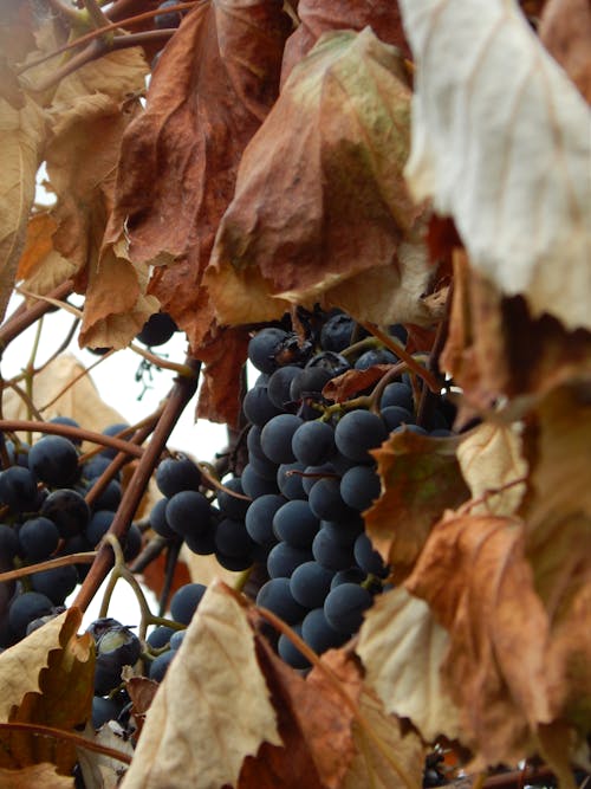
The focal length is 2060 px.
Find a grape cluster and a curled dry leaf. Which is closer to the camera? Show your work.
Grape cluster: at (318, 478), depth: about 66.8 cm
Curled dry leaf: at (328, 196), depth: about 57.8 cm
Depths: 57.8 < 66.8
Answer: curled dry leaf
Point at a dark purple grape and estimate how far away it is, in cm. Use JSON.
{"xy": [359, 434], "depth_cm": 64.1}
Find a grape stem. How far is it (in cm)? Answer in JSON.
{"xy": [138, 480], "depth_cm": 76.4}
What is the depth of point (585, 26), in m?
0.474
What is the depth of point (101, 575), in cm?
73.0
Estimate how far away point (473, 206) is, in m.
0.451
